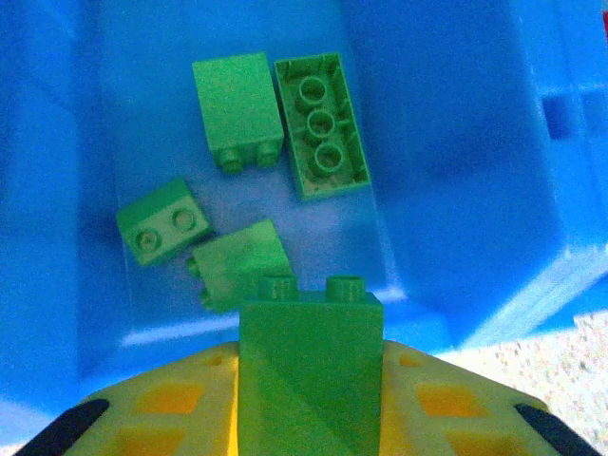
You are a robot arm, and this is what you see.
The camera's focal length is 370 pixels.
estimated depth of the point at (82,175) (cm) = 14.3
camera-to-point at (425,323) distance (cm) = 13.3
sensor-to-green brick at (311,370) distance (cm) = 7.9
